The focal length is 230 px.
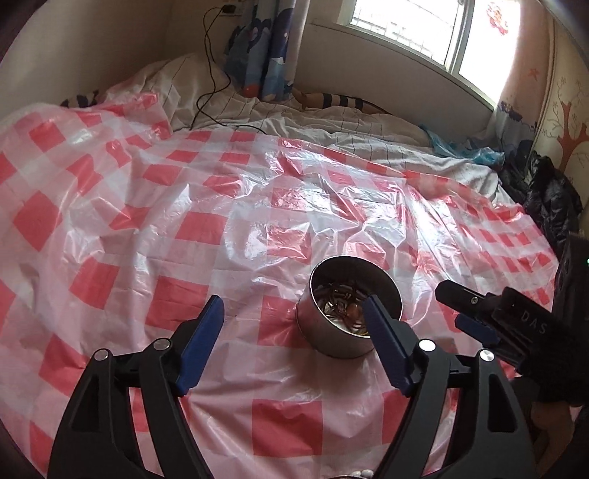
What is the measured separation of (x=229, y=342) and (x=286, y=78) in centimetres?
84.6

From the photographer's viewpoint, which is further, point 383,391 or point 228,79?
point 228,79

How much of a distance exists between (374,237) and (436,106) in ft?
3.320

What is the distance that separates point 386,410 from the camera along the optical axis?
0.147 metres

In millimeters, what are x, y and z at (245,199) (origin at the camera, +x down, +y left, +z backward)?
(-62, 74, -342)

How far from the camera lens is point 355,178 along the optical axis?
1.583ft

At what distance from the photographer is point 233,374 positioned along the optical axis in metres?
0.165

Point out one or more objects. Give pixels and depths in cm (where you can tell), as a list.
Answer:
- bright window (423,26)
- jewelry (342,307): 23.6 cm
- blue patterned curtain (262,60): 58.5 cm
- round metal tin (348,333): 16.9 cm
- red-and-white checked plastic sheet (205,235): 25.9 cm
- black cable (213,84)

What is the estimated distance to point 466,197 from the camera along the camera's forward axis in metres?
0.537

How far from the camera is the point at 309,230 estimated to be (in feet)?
1.054

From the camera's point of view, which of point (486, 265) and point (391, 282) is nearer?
point (391, 282)

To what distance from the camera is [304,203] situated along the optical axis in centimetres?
36.8

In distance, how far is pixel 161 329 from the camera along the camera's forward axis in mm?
173

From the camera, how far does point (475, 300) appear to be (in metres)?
0.115

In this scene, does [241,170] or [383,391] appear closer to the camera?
[383,391]

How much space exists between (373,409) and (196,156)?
1.620 ft

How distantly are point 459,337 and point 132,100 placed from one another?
2.369ft

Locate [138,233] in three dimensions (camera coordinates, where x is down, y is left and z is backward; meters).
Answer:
(-0.007, 0.182, -0.224)
